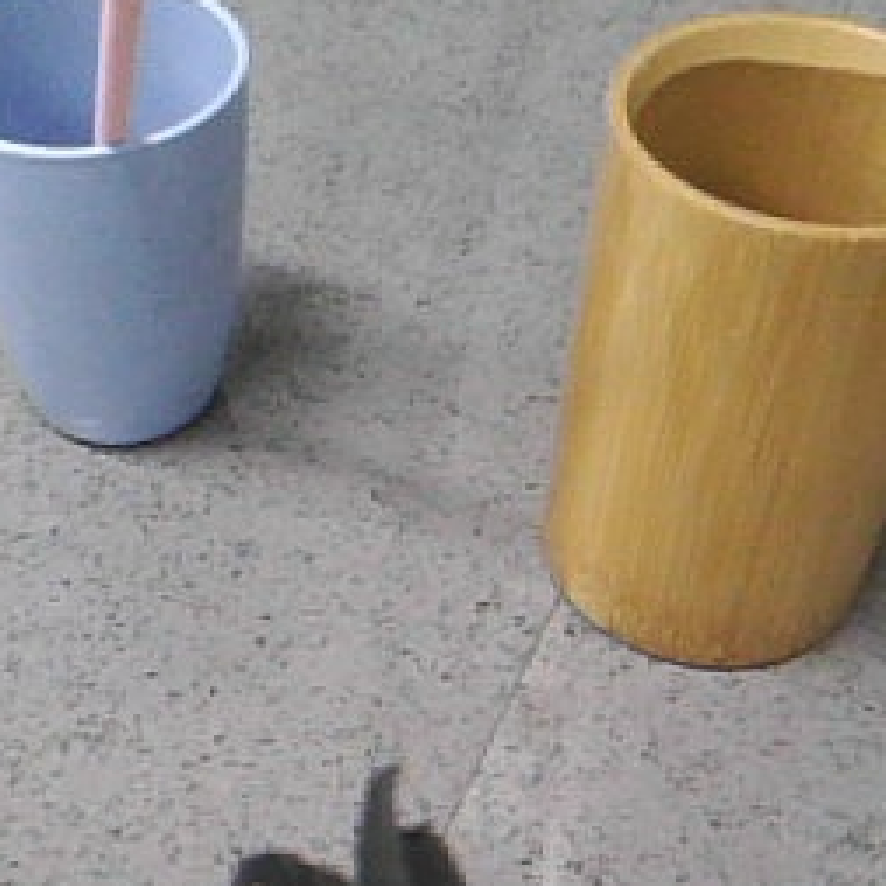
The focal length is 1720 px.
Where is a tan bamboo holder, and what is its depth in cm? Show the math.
Pixel: (803, 180)
Edges: (733, 665), (831, 17)
Size in the image = sqrt((831 - 733)^2 + (665 - 17)^2) = 655 px
Real size: about 14.9 cm
Depth = focal length * real size / size in the image = 1720 * 14.9 / 655 = 39.1 cm
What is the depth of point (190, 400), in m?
0.464
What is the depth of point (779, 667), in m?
0.417
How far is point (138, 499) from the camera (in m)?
0.457
